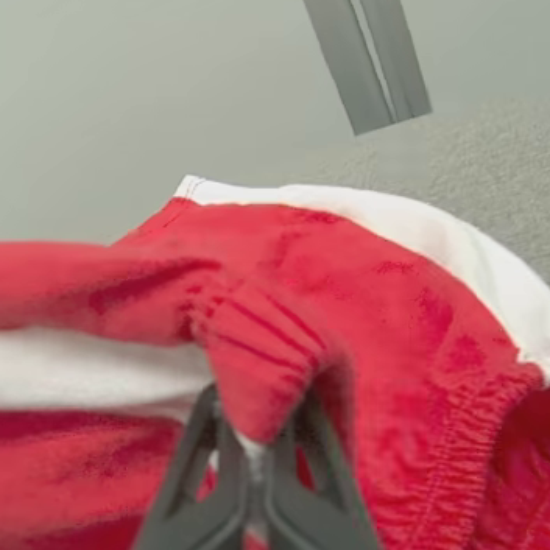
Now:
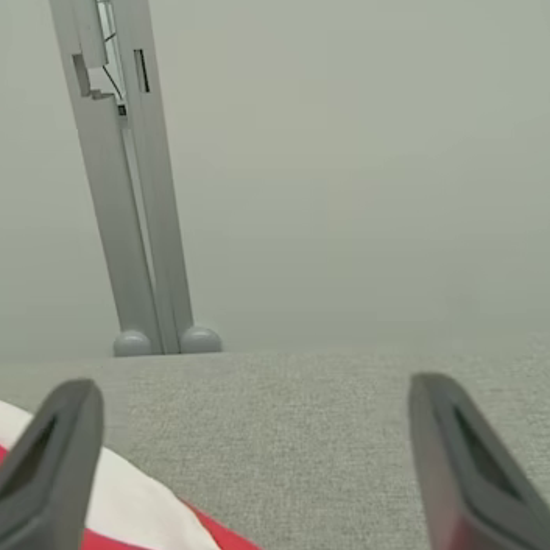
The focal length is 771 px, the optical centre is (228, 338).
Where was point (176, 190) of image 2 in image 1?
out of view
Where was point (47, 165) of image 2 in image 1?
out of view
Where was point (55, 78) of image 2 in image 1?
out of view
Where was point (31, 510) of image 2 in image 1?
on the gripper
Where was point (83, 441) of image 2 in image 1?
on the gripper
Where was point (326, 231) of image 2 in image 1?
out of view
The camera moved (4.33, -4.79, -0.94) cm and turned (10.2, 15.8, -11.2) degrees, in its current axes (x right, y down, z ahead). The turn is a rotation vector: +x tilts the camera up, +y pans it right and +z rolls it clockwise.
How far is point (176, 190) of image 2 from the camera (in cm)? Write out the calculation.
Same point in image 1: out of view, so can't triangulate
Estimated depth ≈ 68.9 cm
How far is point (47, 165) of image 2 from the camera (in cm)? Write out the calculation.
Same point in image 1: out of view, so can't triangulate
Estimated depth ≈ 69.1 cm
